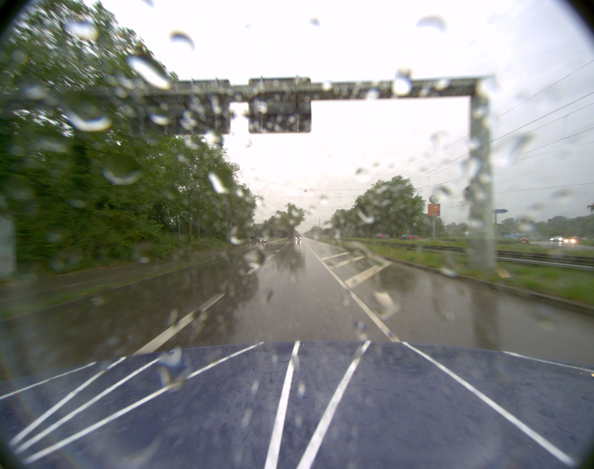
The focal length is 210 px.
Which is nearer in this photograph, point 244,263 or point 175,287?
point 175,287

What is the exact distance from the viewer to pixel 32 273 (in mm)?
8370

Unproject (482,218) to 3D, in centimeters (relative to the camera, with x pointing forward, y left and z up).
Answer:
(643, -567, 58)

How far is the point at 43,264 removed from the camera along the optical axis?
8252 millimetres

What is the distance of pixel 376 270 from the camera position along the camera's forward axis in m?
9.49

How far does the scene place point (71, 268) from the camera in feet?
29.5

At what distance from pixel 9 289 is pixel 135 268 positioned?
14.0ft

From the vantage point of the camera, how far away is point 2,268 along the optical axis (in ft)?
22.8

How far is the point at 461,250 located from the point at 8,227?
25228mm

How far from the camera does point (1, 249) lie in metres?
6.91

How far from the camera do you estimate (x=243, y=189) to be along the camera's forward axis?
45523mm

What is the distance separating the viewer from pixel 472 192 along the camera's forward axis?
677 cm

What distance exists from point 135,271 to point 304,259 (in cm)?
926

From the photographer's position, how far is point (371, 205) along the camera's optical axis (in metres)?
64.5

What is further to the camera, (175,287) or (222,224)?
(222,224)

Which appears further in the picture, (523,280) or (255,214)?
(255,214)

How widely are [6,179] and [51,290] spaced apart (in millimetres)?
4090

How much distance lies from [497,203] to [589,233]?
2143 inches

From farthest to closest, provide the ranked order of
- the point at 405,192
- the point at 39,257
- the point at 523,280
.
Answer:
the point at 405,192, the point at 39,257, the point at 523,280

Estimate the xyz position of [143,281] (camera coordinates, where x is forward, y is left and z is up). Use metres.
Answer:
(8.04, 5.98, -1.71)

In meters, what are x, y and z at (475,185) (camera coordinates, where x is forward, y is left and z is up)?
(6.65, -5.64, 1.62)

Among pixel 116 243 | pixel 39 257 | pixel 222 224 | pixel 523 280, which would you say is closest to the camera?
pixel 523 280

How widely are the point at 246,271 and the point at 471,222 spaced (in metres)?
9.11
